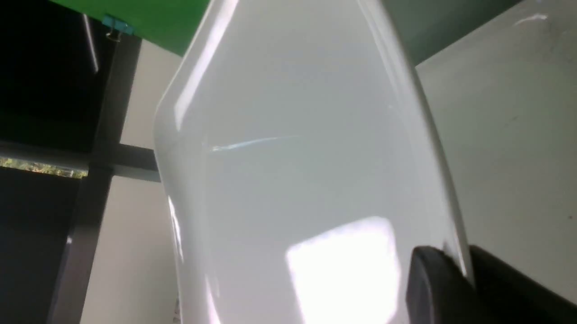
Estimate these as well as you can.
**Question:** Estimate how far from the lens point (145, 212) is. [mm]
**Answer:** Point (145, 212) sits about 1558 mm away.

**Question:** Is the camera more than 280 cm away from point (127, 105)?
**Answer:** no

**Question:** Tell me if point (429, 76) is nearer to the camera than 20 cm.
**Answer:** no

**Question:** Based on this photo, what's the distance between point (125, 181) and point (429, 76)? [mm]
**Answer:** It comes to 1429 mm.

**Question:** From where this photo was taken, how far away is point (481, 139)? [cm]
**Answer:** The depth is 28.9 cm.

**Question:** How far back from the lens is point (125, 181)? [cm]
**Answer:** It's roughly 153.9 cm from the lens.

